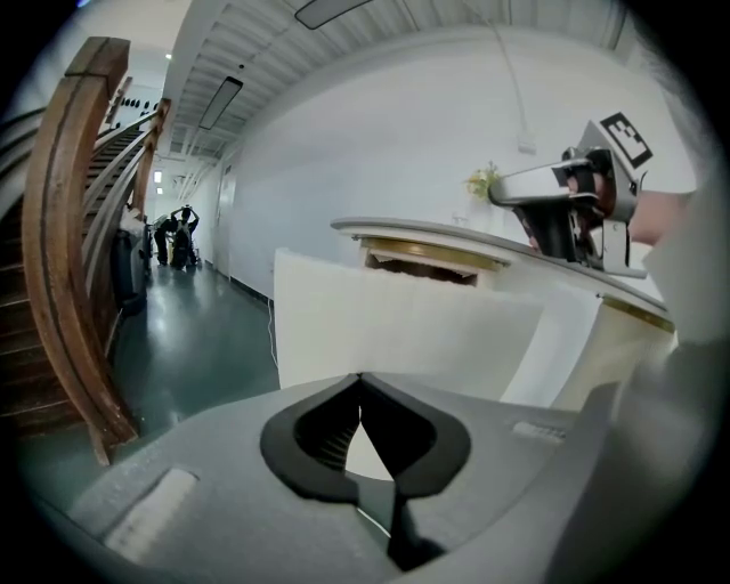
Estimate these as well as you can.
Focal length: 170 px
Of point 224,191 and point 213,241, the camera is farther from point 213,241.
From the viewpoint of this photo, point 316,184 is 4 feet away.
In this image, the depth of point 209,273 is roughly 8 feet.
The z-distance from the camera to point 321,196 is 4 feet.
Point 291,222 is at a depth of 4 feet.
The vector from point 418,151 to point 321,196 has a length of 2 feet.
The Euclidean distance from point 316,184 to point 209,273 measures 9 feet.
